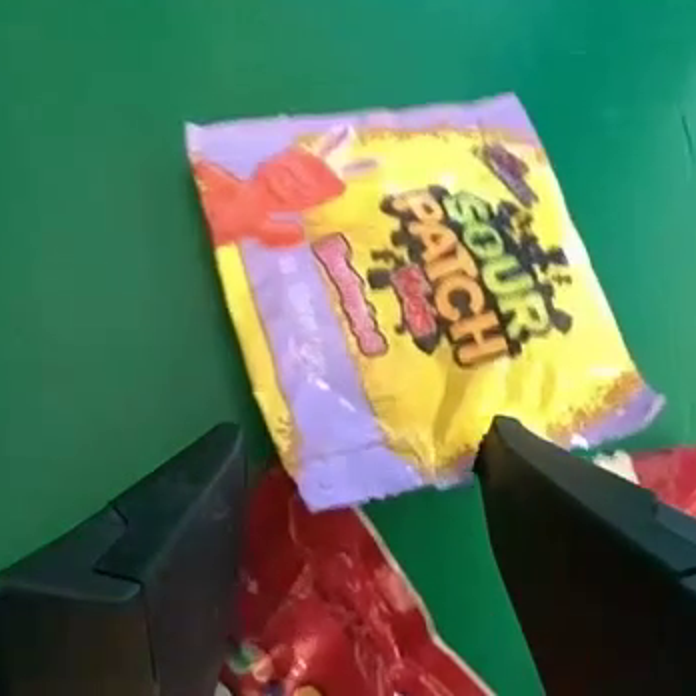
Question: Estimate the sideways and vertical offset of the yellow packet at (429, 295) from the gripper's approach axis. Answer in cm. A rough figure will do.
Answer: 1 cm right, then 2 cm up

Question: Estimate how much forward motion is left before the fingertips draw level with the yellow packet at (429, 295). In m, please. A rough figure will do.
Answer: 0.02 m

